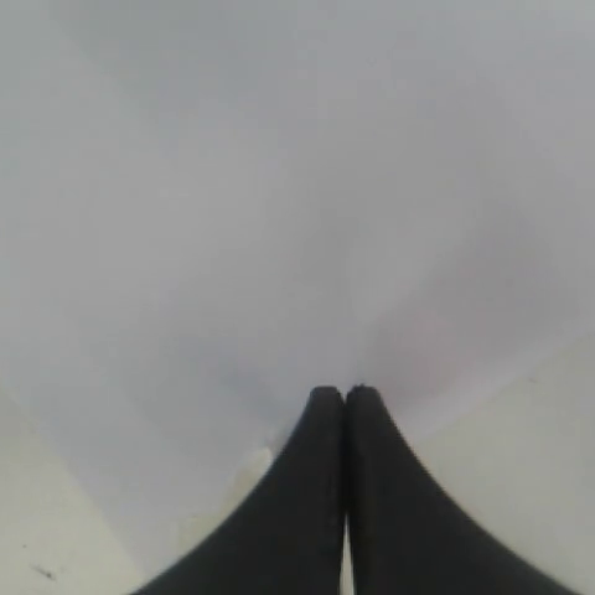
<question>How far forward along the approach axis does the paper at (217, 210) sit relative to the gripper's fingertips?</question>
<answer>Approximately 1.9cm.</answer>
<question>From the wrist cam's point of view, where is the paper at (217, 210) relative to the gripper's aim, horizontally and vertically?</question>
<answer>The move is 2.6cm left and 4.0cm up.</answer>
